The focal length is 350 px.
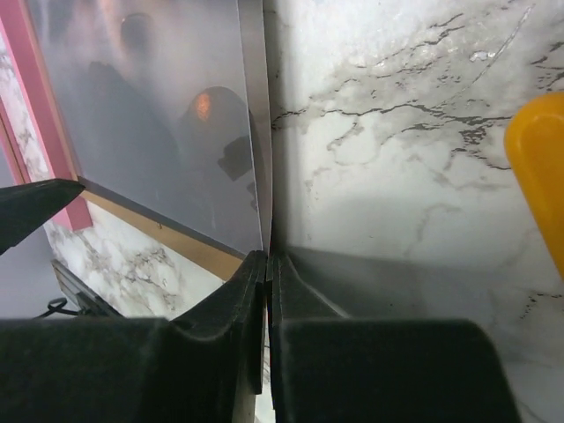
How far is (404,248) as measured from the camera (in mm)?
108

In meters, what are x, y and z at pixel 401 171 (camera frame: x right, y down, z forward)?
(0.034, -0.012, 0.101)

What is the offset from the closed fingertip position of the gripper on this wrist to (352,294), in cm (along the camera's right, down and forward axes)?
(3.2, 1.1, -1.9)

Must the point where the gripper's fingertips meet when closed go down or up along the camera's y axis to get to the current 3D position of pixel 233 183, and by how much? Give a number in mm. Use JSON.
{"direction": "up", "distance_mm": 33}

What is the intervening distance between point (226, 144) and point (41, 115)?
28.4 centimetres

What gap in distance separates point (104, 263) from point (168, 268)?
7.25 inches

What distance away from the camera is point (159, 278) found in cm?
27.7

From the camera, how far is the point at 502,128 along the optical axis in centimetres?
8.0

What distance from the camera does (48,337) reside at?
0.033m

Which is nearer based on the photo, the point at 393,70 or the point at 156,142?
the point at 393,70

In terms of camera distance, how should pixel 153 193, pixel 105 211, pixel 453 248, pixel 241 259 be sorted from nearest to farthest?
1. pixel 453 248
2. pixel 241 259
3. pixel 153 193
4. pixel 105 211

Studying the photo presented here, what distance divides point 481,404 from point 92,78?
0.928 feet

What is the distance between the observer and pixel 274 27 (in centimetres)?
11.8

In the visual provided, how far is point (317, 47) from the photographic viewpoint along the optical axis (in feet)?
0.355

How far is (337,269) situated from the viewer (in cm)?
13.2

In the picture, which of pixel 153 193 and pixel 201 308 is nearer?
pixel 201 308

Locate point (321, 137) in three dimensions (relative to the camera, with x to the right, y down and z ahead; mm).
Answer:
(13, -26, 118)

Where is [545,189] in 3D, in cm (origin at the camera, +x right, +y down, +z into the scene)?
(5.0, -0.5, 6.5)

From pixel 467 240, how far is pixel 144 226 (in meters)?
0.221

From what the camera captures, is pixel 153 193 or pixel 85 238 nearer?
pixel 153 193

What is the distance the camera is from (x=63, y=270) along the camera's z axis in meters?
0.616

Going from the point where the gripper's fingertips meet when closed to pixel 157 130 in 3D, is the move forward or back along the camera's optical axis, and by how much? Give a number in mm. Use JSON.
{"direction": "forward", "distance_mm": 49}

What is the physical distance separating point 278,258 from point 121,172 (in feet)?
0.592

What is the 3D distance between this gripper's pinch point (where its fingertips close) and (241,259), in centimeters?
2.9

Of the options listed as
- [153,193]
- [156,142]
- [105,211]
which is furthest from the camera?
[105,211]

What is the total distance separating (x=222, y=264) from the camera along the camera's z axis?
7.41 inches

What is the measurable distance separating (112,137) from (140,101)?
2.44 inches
